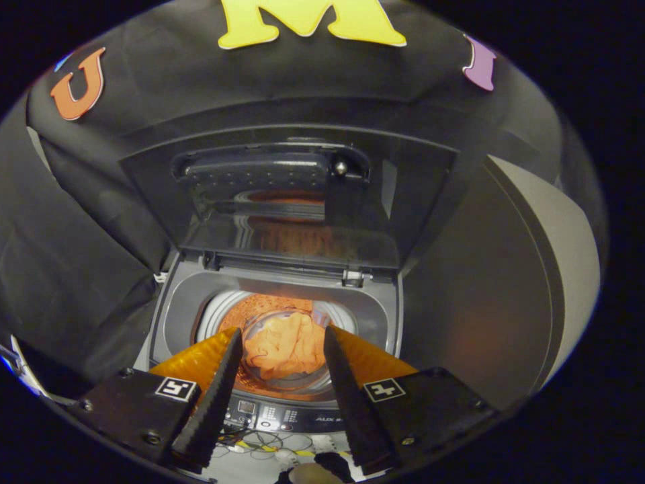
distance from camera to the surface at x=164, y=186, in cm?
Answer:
About 18.7 centimeters
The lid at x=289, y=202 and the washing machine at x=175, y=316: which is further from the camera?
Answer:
The washing machine
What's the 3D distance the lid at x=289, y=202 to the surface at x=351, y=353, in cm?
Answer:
About 16.1 centimeters
